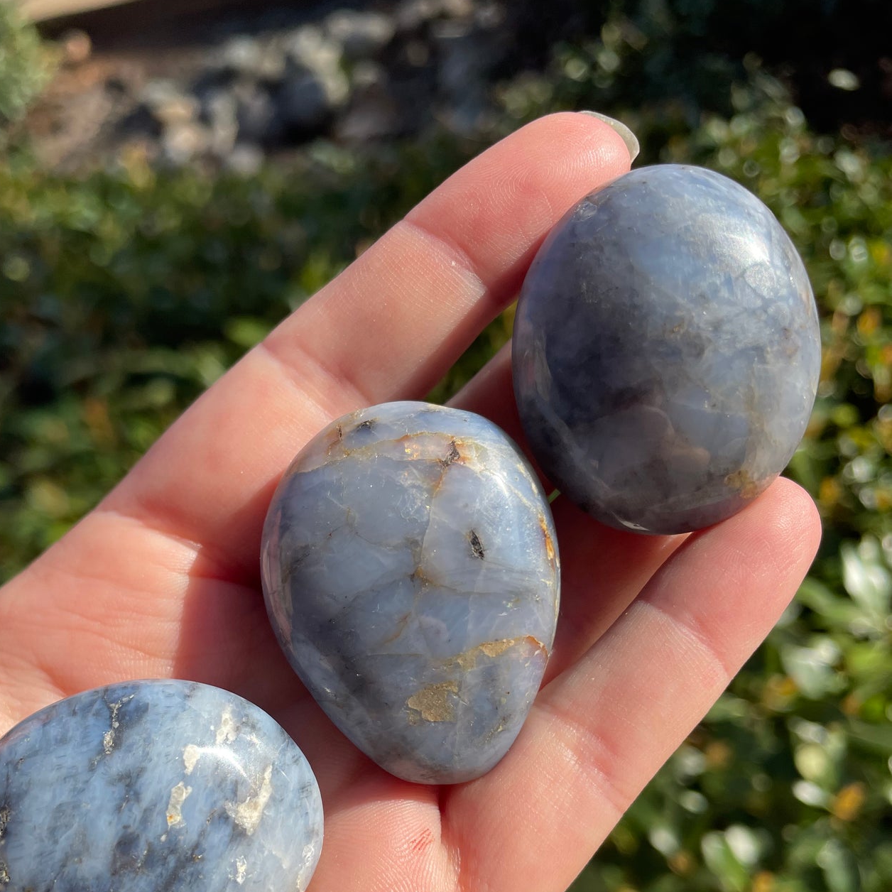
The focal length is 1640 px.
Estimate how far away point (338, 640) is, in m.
0.223
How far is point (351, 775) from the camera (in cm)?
23.4
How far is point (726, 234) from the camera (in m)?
0.223
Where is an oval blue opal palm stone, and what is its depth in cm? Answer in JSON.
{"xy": [415, 585], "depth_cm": 22.1}
